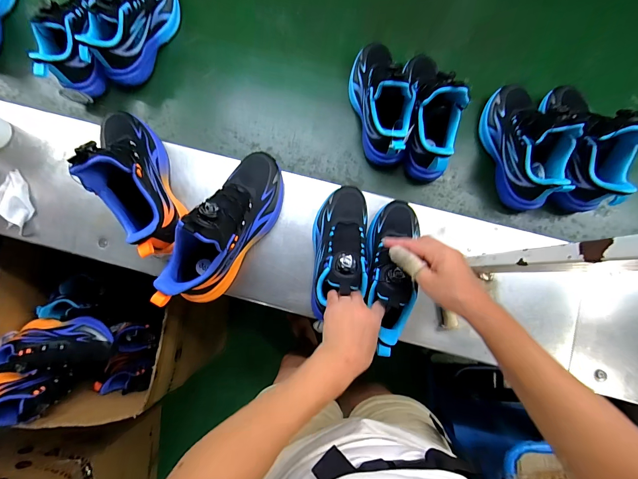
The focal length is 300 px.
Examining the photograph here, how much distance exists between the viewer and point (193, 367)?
0.88 m

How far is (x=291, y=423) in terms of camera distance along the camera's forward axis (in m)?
0.29

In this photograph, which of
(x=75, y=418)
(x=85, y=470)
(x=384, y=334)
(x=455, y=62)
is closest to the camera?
(x=384, y=334)

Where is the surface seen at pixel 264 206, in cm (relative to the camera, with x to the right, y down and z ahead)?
(-9.0, -5.4, 49.6)

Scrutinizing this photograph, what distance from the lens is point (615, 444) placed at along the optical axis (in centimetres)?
24.7

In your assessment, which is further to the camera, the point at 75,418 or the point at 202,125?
the point at 75,418

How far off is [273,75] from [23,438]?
3.783 feet

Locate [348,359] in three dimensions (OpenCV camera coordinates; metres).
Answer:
(0.034, 0.140, 0.352)

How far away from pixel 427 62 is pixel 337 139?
0.21m

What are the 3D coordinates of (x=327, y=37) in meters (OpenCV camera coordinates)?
(0.018, -0.401, 0.600)

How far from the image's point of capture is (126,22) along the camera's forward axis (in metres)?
0.51

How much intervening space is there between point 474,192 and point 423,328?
277 mm

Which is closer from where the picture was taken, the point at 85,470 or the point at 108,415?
the point at 108,415

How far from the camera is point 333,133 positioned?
1.889 feet

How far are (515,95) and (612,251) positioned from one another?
15.95 inches

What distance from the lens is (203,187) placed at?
55.0cm

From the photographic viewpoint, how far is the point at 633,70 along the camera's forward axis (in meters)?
0.65

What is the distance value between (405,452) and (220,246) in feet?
1.08

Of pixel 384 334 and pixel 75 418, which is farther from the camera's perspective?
pixel 75 418

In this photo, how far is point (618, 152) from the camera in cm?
48.8

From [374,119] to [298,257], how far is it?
10.45 inches

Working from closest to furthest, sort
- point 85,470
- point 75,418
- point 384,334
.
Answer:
point 384,334
point 75,418
point 85,470

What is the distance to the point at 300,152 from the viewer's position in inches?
22.79
